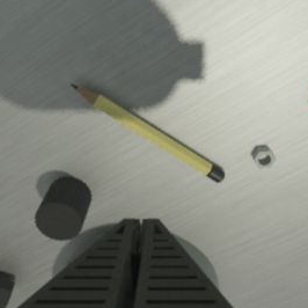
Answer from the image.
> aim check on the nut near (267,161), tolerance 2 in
no
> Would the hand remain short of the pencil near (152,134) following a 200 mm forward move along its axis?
no
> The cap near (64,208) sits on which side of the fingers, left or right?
I'd say left.
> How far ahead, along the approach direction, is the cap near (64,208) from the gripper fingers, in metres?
About 0.064 m.
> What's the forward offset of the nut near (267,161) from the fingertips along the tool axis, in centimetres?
Roughly 8.2 cm.
